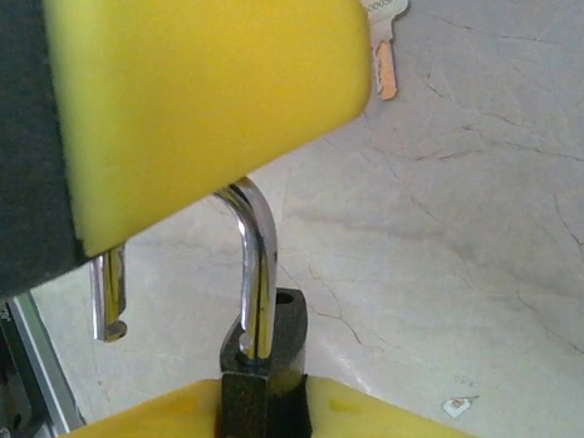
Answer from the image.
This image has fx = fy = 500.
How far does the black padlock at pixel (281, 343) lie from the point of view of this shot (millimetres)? 84 mm.
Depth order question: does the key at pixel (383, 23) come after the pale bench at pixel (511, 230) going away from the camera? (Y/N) Y.
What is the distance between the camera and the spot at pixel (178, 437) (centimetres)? 6.8 cm.
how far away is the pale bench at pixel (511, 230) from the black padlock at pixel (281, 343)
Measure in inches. 4.0 in.
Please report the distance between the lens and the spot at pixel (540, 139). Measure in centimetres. 15.5 cm.
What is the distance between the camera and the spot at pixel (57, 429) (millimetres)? 275 mm.
